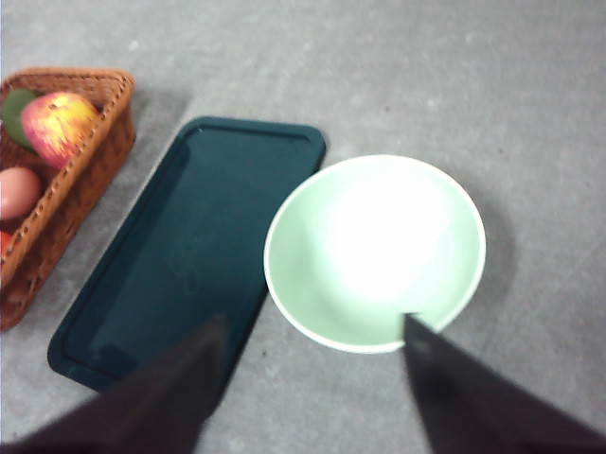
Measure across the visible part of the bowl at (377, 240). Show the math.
Physical span ≈ 13.5 cm
Edges: (271, 297), (476, 208)
Apparent span = √((476 − 271)² + (297 − 208)²) = 223 px
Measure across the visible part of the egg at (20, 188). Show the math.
Physical span ≈ 4.7 cm
Edges: (20, 167), (20, 215)
Apparent span = 215 − 167 = 48 px
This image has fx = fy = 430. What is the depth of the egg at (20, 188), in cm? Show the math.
Depth = focal length × physical span / apparent span = 430 × 4.7 / 48 = 42.1 cm
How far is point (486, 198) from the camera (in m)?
0.32
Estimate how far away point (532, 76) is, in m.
0.36
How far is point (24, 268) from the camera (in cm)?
36.1
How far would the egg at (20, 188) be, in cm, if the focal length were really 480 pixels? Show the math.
Depth = focal length × physical span / apparent span = 480 × 4.7 / 48 = 47.0 cm
